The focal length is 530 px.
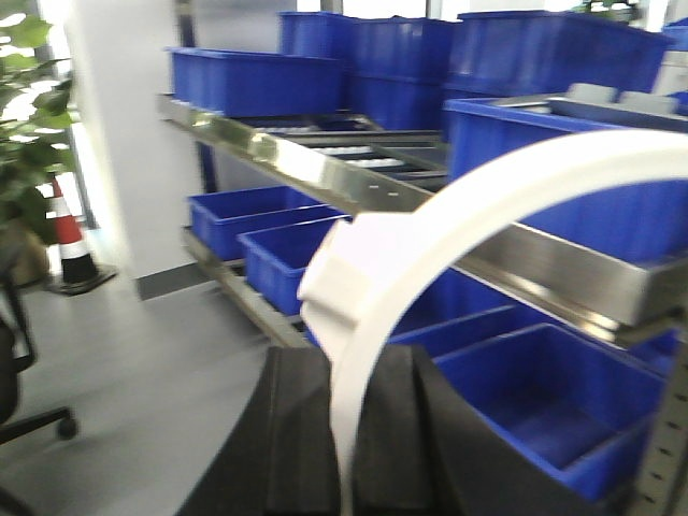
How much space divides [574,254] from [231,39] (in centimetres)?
203.2

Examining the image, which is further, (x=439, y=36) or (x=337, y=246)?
(x=439, y=36)

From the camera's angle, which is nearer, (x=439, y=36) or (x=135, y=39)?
(x=439, y=36)

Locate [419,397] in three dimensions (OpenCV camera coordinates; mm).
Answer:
(14, 28, 93)

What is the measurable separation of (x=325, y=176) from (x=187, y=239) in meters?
1.240

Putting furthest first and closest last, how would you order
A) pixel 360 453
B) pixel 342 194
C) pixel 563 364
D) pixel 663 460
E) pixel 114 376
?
pixel 114 376, pixel 563 364, pixel 342 194, pixel 663 460, pixel 360 453

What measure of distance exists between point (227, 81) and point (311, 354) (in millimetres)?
1510

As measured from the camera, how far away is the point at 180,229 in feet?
7.921

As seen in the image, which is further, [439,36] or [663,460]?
[439,36]

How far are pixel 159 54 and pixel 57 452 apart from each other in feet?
4.897

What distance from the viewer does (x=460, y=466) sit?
0.235 ft

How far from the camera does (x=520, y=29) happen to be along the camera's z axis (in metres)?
1.259

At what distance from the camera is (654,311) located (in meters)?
0.672

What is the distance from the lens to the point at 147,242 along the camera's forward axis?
2.363 meters

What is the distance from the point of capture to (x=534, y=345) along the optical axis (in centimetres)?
131.5

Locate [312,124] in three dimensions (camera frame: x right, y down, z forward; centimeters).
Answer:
(-9.1, -36.7, 167.5)

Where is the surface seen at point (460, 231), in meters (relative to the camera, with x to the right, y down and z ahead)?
(0.020, -0.001, 0.091)

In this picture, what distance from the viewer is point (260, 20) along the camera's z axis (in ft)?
7.848

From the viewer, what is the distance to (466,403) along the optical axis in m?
0.089

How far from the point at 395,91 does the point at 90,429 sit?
4.771ft

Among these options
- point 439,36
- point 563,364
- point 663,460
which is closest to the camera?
point 663,460

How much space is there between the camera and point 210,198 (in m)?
2.169

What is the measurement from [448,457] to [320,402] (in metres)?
0.024
